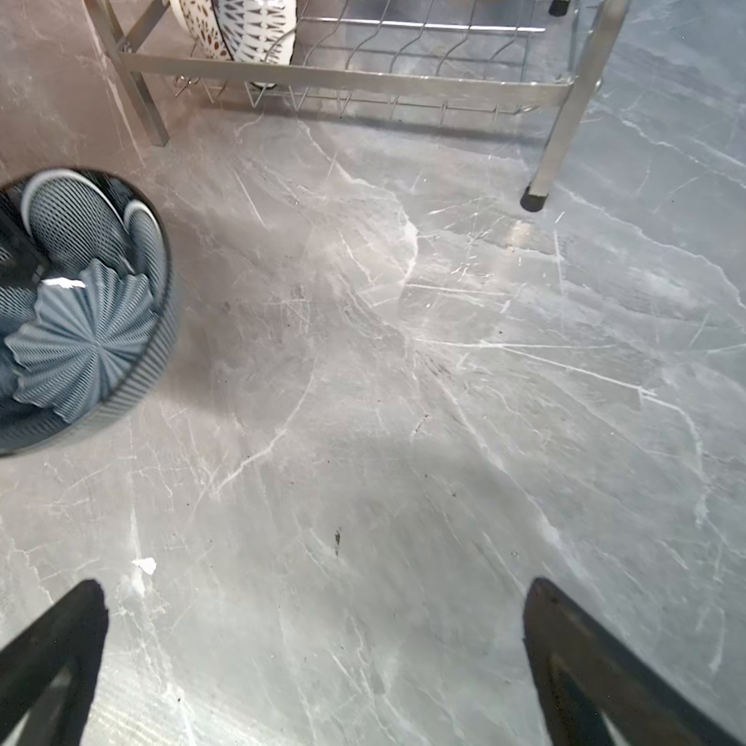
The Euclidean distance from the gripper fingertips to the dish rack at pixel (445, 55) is 43.4 cm.
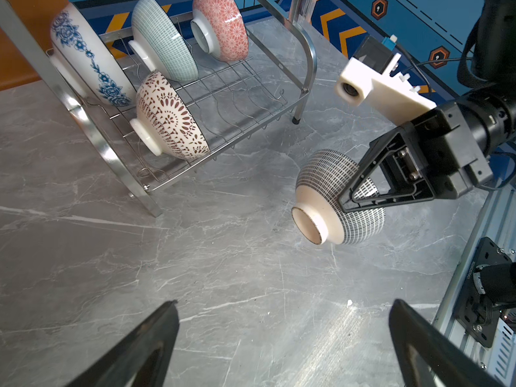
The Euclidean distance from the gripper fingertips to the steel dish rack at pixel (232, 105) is 41.9 cm.
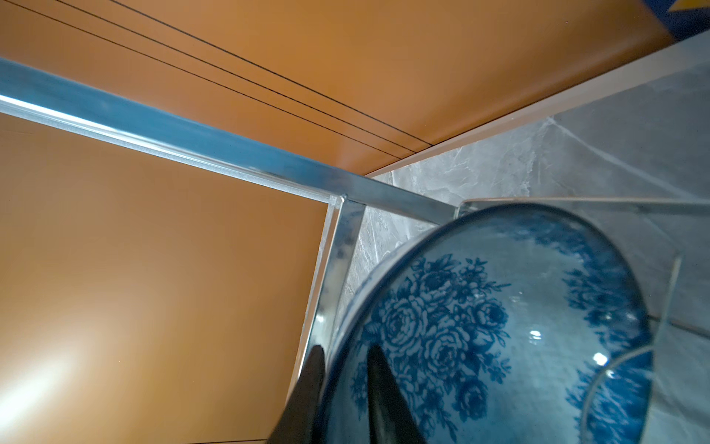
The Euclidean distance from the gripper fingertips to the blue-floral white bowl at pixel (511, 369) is 7.8 cm.
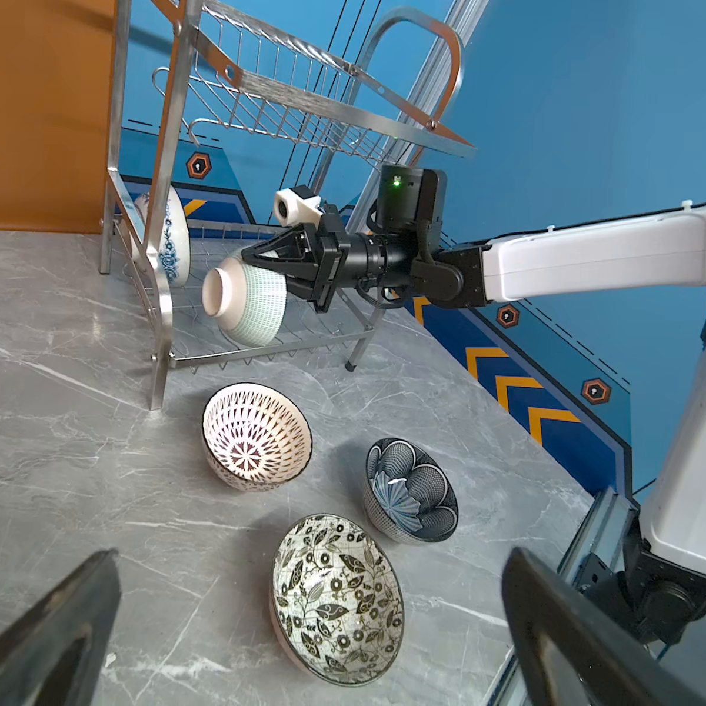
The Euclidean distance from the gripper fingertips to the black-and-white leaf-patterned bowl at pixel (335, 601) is 30.4 cm.
